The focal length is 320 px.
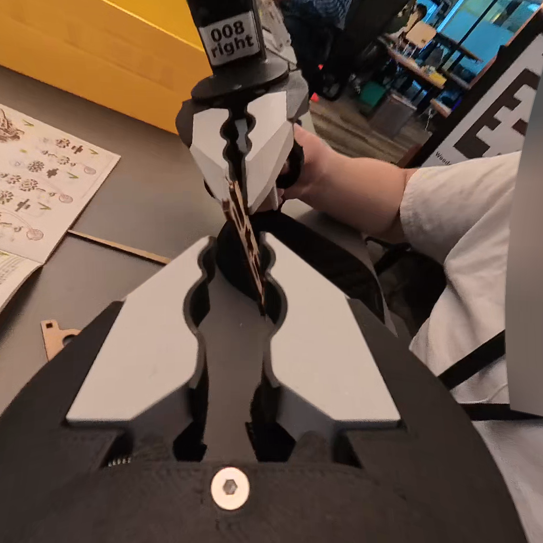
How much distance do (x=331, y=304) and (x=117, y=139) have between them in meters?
0.326

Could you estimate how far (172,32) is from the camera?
458 mm

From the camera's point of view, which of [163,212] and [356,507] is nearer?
[356,507]

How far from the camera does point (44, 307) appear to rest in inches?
7.23

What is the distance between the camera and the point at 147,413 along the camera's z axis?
0.208 ft

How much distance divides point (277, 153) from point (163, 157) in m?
0.220

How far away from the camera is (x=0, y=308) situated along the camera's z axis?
158mm

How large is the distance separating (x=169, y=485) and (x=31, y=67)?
1.385 ft

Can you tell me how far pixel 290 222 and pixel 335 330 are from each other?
272 millimetres

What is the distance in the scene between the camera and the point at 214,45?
0.229 m

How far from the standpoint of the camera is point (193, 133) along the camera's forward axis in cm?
19.4

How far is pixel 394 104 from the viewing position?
12.676 feet

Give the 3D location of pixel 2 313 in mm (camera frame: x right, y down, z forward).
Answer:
(-156, 23, 169)

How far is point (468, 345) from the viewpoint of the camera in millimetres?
313

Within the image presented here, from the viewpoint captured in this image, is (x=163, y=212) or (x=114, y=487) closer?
(x=114, y=487)

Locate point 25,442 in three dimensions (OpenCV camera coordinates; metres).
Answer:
(-0.047, 0.032, 0.056)

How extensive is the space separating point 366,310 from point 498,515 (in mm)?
49

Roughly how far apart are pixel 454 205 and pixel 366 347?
0.355 meters

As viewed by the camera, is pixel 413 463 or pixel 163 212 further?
pixel 163 212

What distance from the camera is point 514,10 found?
480.5 centimetres

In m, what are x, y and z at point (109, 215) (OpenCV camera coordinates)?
(-0.136, -0.048, 0.252)
